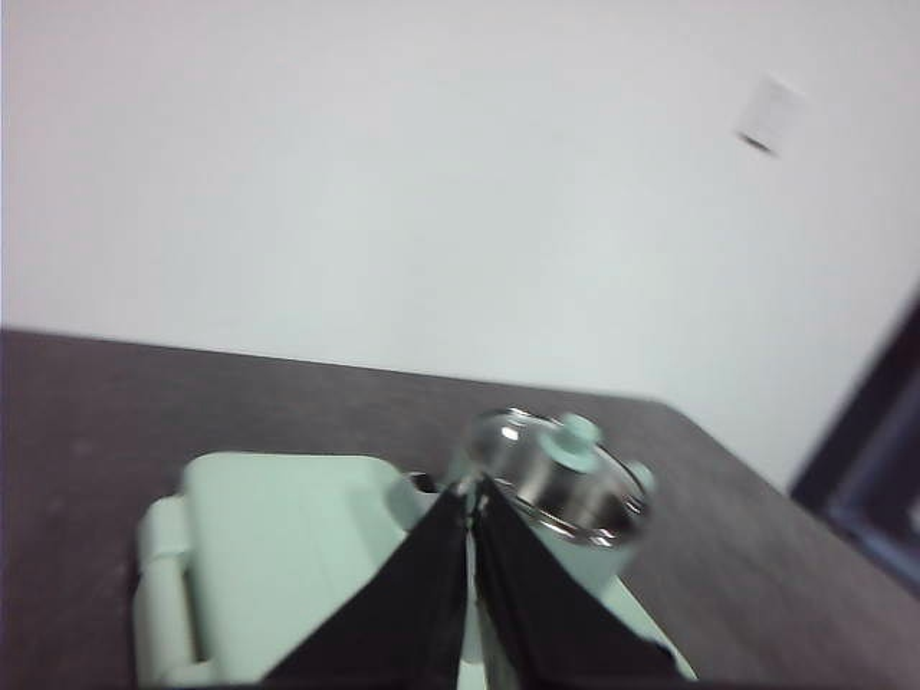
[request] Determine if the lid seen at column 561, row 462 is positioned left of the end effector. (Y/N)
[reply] N
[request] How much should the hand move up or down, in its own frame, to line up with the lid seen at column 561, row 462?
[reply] 183 mm down
